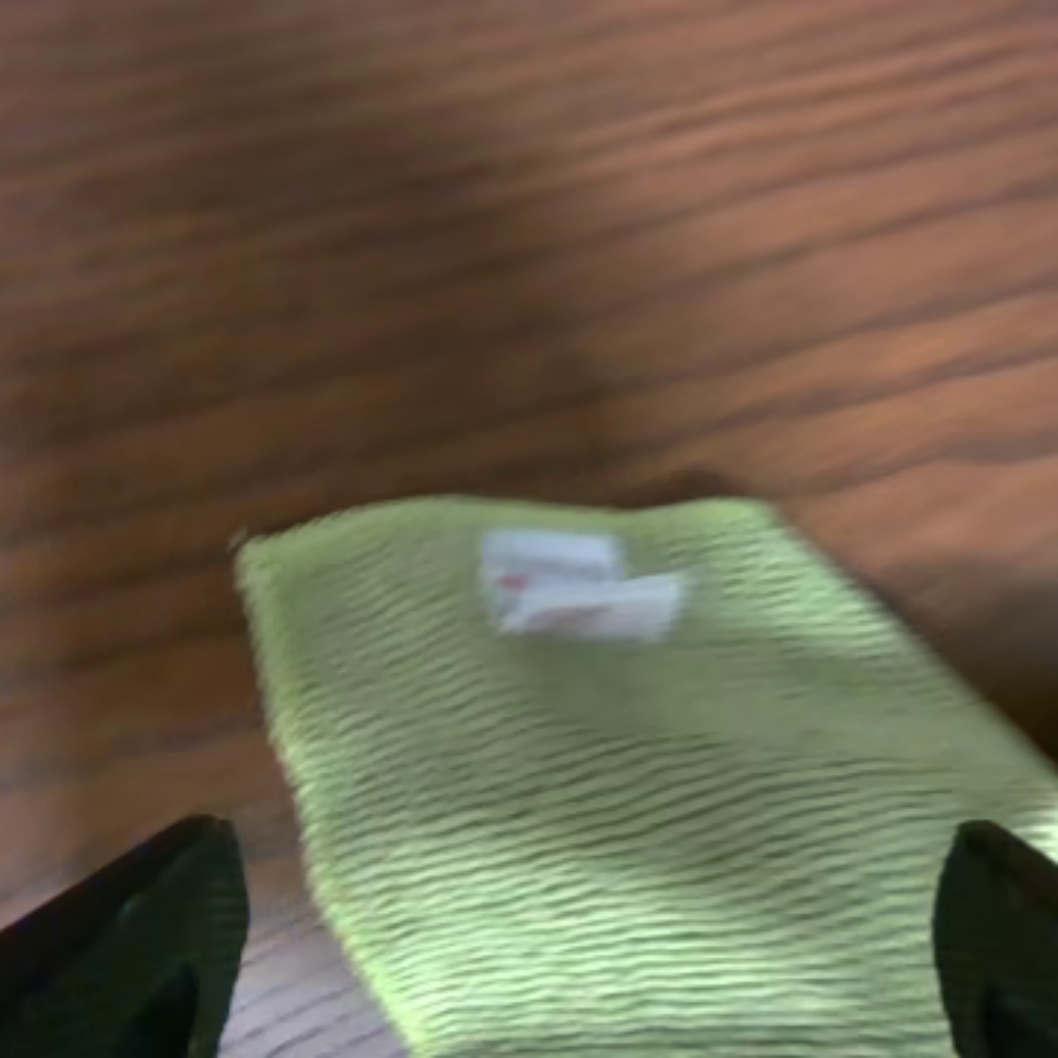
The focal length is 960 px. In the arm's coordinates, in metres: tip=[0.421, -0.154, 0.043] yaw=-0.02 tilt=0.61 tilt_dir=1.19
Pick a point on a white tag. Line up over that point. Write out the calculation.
White tag: pixel (630, 606)
Where the gripper would land: (523, 817)
Offset right in the picture: about 0.017 m
Offset up in the picture: about 0.027 m
Picture right, in the arm's axes = (cos(yaw), sin(yaw)) = (cos(-0.02), sin(-0.02)) = (1.000, -0.020)
Picture up, in the arm's axes = (-sin(yaw), cos(yaw)) = (0.020, 1.000)
Move = offset right * picture right + offset up * picture up = 0.017 * (1.000, -0.020) + 0.027 * (0.020, 1.000) = (0.018, 0.027) m
New position = tip + move = (0.421, -0.154) + (0.018, 0.027) = (0.439, -0.127) m
Length of the move = sqrt(0.018^2 + 0.027^2) = 0.032 m
Already lined up (within 0.02 m)? 0.032 >= 0.02, so no
